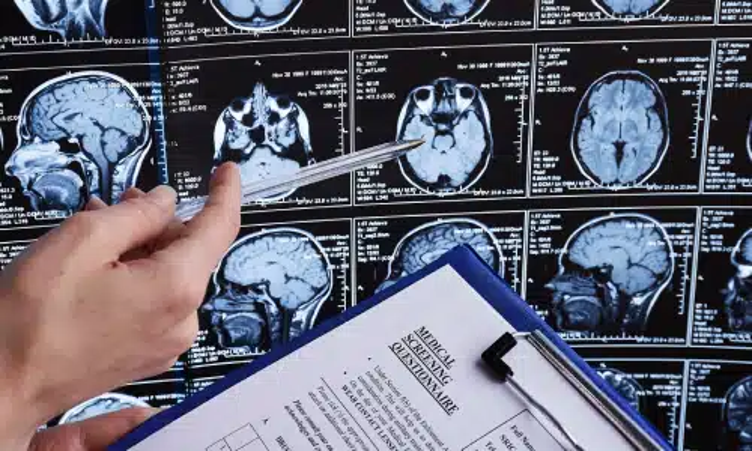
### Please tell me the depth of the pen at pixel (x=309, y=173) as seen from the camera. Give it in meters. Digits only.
0.648

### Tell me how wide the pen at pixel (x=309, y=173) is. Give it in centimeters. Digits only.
0.7

